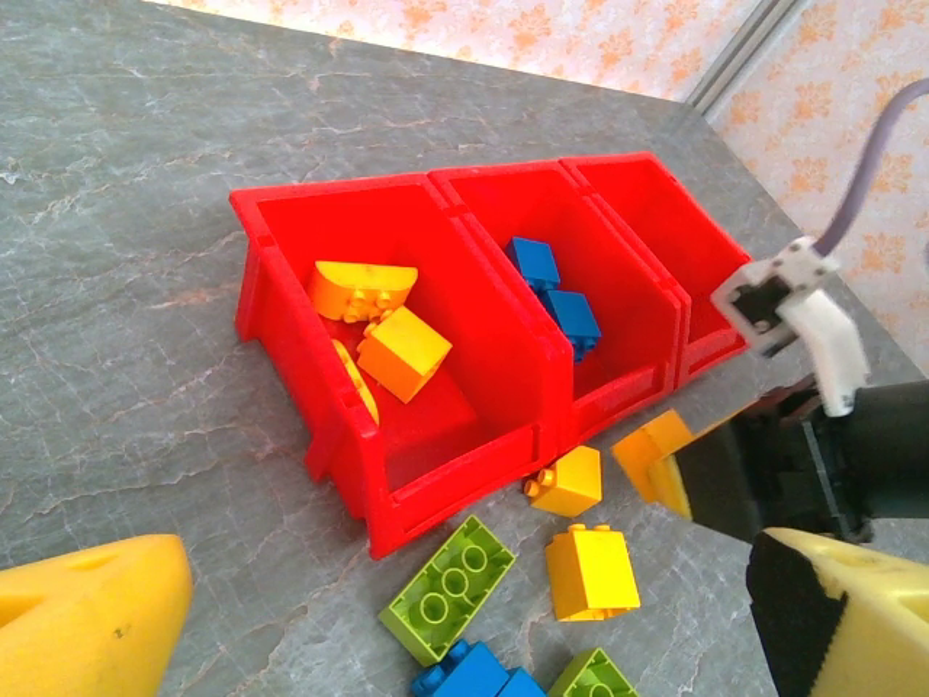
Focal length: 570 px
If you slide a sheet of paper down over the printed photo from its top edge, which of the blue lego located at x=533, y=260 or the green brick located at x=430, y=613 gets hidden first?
The blue lego.

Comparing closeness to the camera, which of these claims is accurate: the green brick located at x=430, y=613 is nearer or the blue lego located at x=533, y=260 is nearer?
The green brick is nearer.

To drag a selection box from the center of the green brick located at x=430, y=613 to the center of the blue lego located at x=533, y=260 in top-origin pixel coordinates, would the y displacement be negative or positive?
Negative.

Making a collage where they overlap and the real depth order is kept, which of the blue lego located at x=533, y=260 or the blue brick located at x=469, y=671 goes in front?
The blue brick.

